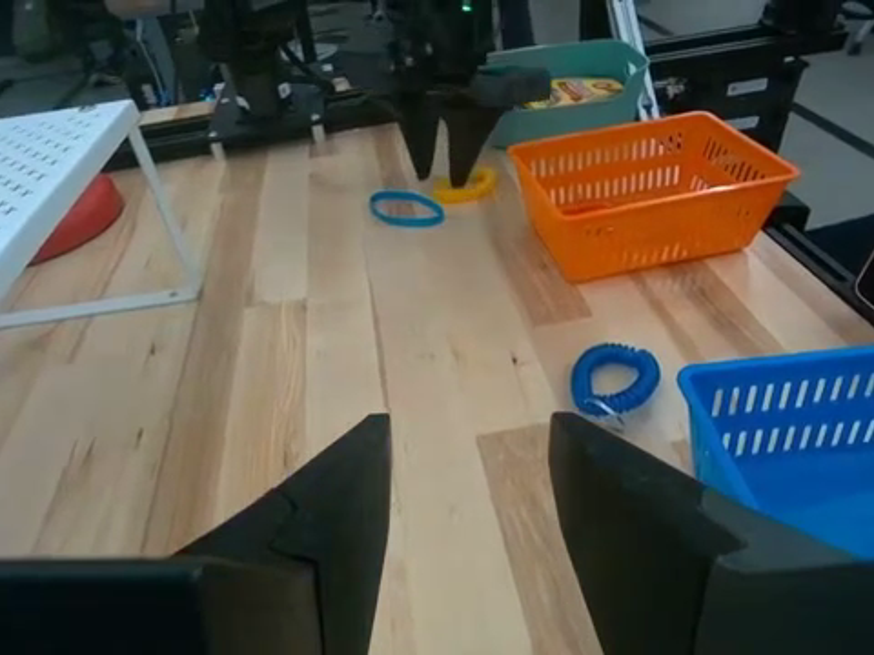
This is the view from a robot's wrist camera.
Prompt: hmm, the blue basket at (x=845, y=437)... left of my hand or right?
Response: Right.

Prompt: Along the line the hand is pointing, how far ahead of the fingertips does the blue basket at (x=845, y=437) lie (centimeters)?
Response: 12.8 cm.

